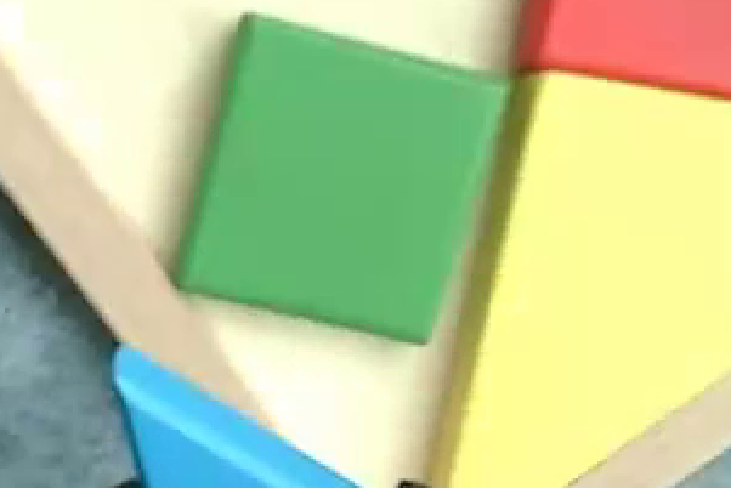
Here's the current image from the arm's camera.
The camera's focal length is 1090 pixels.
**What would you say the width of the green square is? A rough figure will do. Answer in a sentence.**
The green square has a width of 0.04 m.

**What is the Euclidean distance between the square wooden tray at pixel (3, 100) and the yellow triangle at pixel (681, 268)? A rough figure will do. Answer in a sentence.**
The distance of the square wooden tray from the yellow triangle is about 0.09 m.

